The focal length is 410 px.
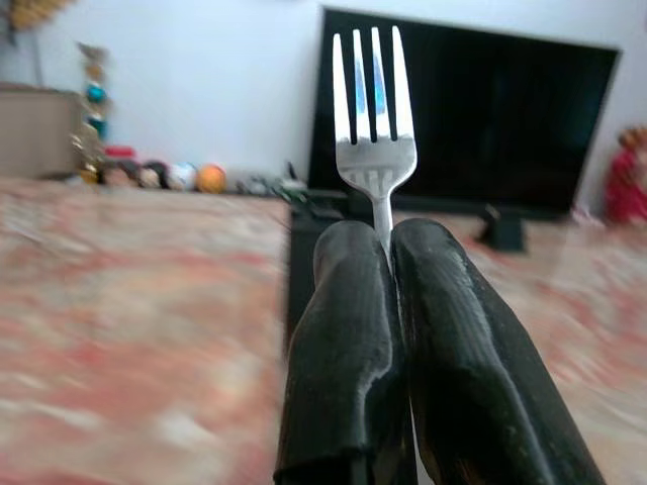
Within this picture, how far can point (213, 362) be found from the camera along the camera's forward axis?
0.354 meters

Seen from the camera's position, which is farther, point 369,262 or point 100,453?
point 100,453

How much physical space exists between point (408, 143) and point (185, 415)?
264mm

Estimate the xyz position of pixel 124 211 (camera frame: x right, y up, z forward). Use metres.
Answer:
(-0.374, 0.052, 0.774)

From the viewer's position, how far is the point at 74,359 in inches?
13.38

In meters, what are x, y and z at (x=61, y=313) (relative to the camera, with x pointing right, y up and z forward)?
(-0.257, -0.074, 0.403)

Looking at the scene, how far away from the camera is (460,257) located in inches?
3.08

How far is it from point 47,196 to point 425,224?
92.5 centimetres

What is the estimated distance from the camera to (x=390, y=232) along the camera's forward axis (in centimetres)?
10.8

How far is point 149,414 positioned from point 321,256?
0.264 meters

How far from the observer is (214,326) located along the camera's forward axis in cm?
40.8

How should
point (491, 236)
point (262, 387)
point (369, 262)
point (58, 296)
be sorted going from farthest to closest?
point (491, 236)
point (58, 296)
point (262, 387)
point (369, 262)

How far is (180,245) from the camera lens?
0.605 metres

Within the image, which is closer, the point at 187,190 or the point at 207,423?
the point at 207,423

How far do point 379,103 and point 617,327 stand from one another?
50.3 cm

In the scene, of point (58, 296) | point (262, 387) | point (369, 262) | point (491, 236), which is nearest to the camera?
point (369, 262)

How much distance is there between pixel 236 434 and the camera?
0.281 m

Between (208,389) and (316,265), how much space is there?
0.272 metres

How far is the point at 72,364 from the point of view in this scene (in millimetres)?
333

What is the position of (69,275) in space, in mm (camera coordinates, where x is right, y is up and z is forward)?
(-297, -43, 480)

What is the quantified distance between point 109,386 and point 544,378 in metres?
0.333

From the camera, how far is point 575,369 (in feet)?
1.289

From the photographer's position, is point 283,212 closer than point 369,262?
No
